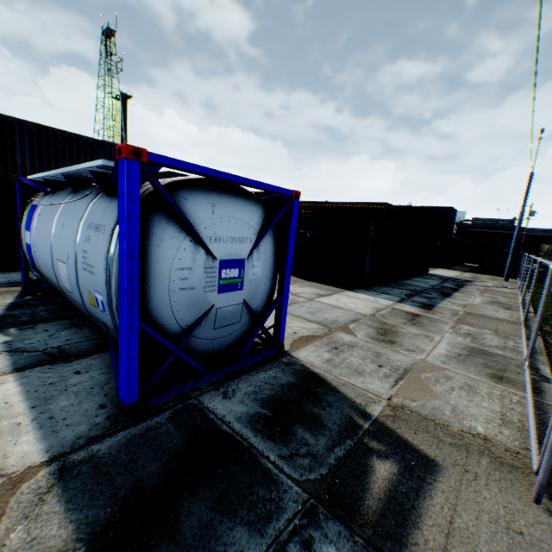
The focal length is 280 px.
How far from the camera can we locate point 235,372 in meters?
4.45

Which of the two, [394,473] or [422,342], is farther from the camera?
[422,342]

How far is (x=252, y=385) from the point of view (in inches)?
162

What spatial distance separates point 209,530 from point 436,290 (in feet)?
48.1

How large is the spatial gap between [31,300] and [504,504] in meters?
9.36

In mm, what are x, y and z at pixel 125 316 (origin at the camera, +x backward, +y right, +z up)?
(-3049, -1663, -453)

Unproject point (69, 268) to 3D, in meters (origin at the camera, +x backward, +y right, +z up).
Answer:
(-4.46, -3.34, 0.12)

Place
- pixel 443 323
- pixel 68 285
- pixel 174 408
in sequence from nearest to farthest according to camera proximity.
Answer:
pixel 174 408, pixel 68 285, pixel 443 323

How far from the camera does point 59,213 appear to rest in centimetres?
505

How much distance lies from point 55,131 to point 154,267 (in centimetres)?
1498

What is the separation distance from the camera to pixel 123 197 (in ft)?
9.37

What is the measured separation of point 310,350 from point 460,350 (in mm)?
3573

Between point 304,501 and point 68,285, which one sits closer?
point 304,501

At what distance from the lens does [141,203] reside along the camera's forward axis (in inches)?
127

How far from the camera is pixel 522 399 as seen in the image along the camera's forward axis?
14.6 feet

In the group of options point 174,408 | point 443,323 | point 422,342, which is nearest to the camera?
point 174,408

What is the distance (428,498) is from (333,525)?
1.01 meters

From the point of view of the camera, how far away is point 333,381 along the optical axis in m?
4.45

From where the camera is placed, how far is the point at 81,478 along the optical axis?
2457 millimetres

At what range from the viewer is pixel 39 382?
12.2 ft

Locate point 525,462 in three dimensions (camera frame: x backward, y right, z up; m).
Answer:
(-3.14, 2.84, -2.12)

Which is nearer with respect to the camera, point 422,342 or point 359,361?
point 359,361

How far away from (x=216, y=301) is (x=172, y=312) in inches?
24.8
